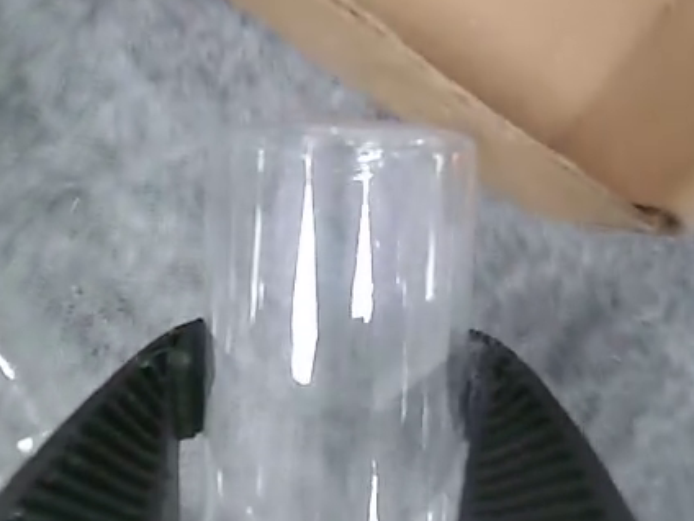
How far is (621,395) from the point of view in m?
0.17

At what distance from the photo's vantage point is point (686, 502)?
172mm

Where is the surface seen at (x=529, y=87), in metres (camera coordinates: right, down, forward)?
(0.039, -0.037, 0.157)

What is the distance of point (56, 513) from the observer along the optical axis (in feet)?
0.28

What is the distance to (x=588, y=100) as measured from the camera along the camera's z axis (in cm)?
15.8

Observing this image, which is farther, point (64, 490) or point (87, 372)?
point (87, 372)

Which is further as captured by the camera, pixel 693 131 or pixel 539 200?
pixel 539 200

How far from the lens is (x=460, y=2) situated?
0.15m

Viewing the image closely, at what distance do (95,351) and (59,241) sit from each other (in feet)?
0.08

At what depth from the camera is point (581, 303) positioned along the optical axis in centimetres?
16.4

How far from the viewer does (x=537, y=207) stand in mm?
146

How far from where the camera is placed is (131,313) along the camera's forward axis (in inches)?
6.03

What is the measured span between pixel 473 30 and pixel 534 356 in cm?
7.2

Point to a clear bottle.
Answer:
(337, 249)

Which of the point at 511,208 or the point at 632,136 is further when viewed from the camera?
the point at 511,208

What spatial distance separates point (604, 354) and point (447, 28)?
0.08 meters

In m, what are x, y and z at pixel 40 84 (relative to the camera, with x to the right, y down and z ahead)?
(-0.061, -0.035, 0.146)
